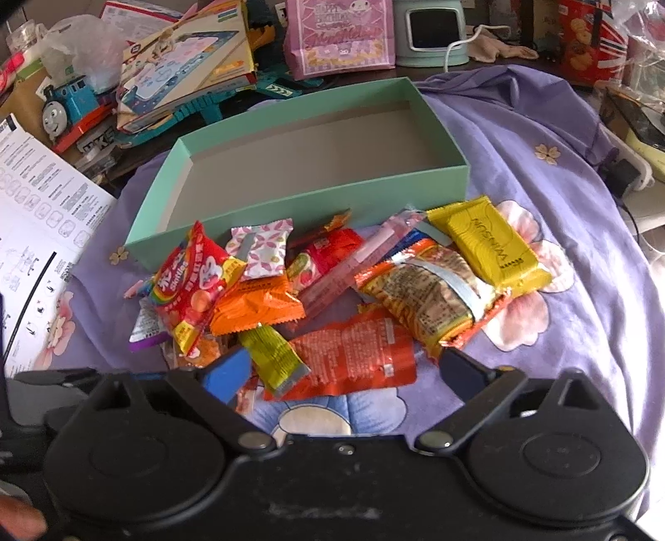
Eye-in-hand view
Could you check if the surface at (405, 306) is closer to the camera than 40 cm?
Yes
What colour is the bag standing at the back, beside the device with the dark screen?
The bag is pink.
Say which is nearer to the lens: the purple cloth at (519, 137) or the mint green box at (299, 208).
The mint green box
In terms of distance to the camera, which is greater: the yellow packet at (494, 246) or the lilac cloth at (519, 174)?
The lilac cloth
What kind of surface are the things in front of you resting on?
They are resting on a cloth with a flower pattern.
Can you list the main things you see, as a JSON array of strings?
["open box", "pile of snack packets", "floral cloth", "printed sheet of paper", "stack of books", "toy train", "pink bag", "plastic bag", "device with a dark screen"]
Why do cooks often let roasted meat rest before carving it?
Resting helps the meat hold on to its juices when it is cut.
